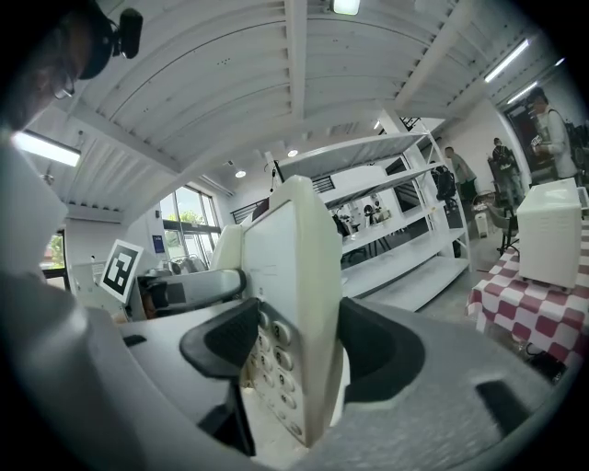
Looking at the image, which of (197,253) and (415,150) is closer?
(415,150)

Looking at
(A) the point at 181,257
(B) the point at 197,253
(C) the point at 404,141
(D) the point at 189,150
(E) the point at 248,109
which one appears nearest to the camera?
(C) the point at 404,141

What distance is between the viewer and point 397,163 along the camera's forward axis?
4.494 m

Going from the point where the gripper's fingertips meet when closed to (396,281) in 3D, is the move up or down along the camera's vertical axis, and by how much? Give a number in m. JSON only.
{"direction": "down", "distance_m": 0.629}

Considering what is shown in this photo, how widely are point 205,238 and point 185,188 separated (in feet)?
7.633

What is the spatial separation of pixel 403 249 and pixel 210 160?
111.43 inches

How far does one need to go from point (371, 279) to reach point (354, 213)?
209.58 inches

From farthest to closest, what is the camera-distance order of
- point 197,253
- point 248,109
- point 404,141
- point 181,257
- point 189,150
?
point 197,253 → point 181,257 → point 189,150 → point 248,109 → point 404,141

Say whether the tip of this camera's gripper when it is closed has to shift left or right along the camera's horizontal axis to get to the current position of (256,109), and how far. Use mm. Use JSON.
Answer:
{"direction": "left", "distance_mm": 504}

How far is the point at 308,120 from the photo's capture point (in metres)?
1.628

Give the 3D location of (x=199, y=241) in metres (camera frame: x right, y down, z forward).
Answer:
(-3.815, 0.381, 4.830)

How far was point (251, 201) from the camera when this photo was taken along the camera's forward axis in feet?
23.857

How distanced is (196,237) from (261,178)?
4.471 meters

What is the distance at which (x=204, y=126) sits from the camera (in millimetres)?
1327

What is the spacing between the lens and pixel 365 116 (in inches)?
67.10

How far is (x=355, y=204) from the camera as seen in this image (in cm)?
574.8

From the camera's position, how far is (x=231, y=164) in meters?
5.623

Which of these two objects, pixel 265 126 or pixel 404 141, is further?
pixel 265 126

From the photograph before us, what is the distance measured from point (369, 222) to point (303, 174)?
187.1cm

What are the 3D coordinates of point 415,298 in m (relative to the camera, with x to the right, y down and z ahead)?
(1.264, 0.707, 1.117)

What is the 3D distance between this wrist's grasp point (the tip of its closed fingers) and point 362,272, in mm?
1459

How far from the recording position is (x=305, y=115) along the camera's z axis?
1.630 m

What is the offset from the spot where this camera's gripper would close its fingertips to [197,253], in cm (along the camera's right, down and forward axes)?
(-363.9, 74.7, 437.5)

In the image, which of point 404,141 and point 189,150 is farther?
point 189,150

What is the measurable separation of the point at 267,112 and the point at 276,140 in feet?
1.346

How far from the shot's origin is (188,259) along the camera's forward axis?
339.0 cm

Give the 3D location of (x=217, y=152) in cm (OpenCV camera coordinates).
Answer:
(-110.7, -112.7, 165.5)
